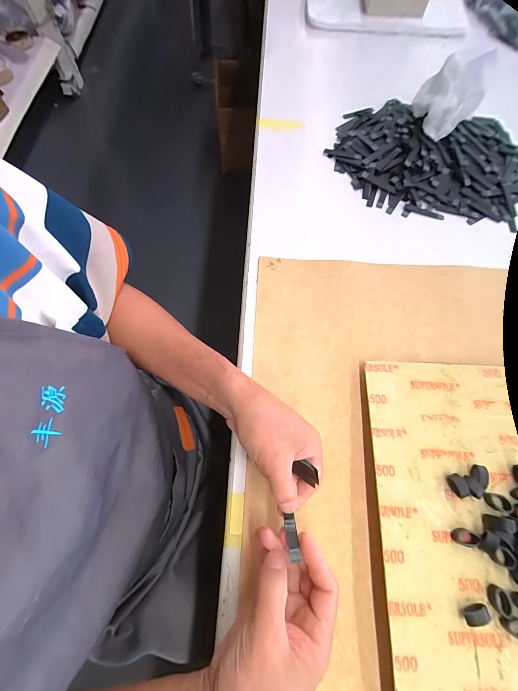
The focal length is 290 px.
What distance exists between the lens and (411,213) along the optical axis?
16.53 inches

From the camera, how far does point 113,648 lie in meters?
0.36

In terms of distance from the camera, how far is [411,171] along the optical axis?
0.42 m

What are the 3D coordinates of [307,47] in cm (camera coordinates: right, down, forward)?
(9.7, -59.7, 57.8)

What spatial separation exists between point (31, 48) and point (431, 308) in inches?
74.79

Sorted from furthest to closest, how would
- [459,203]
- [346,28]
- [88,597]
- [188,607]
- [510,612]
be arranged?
[346,28]
[459,203]
[188,607]
[510,612]
[88,597]

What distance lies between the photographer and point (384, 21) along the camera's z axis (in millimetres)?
534

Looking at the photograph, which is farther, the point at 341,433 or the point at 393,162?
the point at 393,162

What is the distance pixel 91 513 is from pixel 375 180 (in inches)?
20.69

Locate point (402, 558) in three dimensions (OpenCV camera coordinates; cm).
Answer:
(13.1, 19.4, 26.2)

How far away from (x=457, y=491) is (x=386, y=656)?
0.15 metres

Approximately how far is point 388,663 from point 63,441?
12.33 inches

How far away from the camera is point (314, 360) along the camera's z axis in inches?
13.71

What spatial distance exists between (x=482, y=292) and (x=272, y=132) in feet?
1.40

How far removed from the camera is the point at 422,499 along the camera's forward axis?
0.28 metres

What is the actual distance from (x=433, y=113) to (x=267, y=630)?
63.0cm

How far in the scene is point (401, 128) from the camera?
44.1cm

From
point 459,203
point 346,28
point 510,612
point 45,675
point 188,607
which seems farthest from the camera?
point 346,28

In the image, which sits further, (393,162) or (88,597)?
(393,162)

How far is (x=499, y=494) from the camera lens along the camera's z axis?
0.900ft

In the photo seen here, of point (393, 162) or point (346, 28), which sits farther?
point (346, 28)

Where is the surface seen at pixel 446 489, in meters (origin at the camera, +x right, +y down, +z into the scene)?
(0.184, 0.141, 0.283)

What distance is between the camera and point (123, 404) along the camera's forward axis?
10.23 inches
